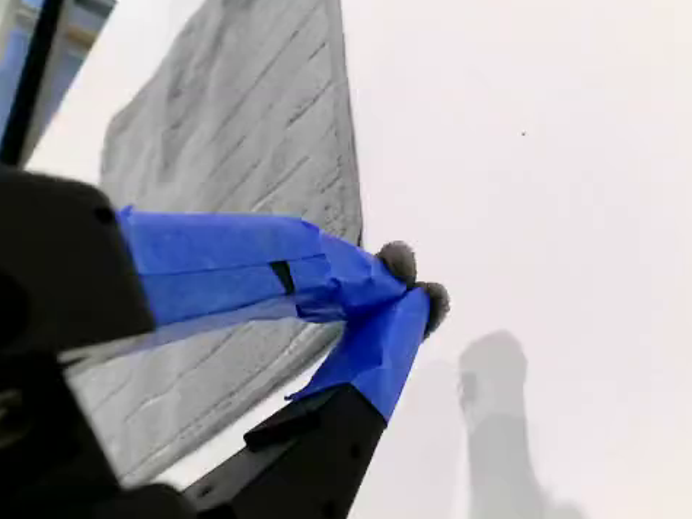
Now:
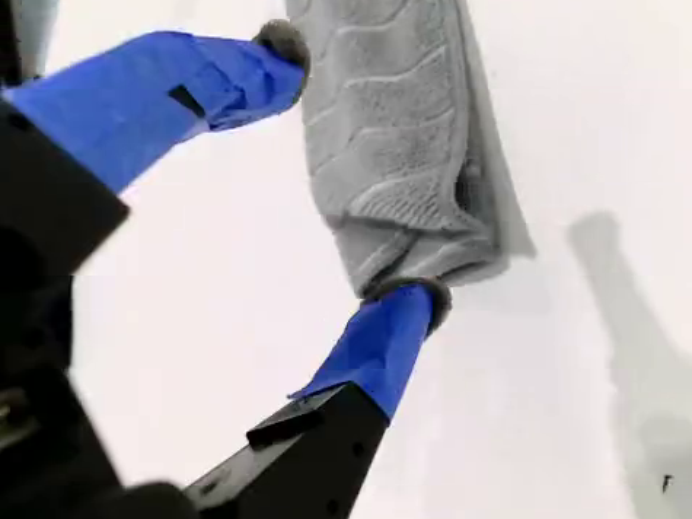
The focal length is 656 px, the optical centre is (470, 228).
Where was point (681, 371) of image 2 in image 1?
hidden
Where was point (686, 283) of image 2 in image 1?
hidden
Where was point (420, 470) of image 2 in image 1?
out of view
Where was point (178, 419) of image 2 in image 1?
out of view
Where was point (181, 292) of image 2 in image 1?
out of view
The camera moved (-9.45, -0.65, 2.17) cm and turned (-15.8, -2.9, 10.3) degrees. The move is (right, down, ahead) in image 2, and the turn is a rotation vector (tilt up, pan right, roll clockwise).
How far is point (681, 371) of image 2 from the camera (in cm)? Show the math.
In image 1: hidden, so can't triangulate
Depth ~ 18.1 cm
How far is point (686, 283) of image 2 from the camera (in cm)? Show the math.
In image 1: hidden, so can't triangulate
Depth ~ 18.1 cm
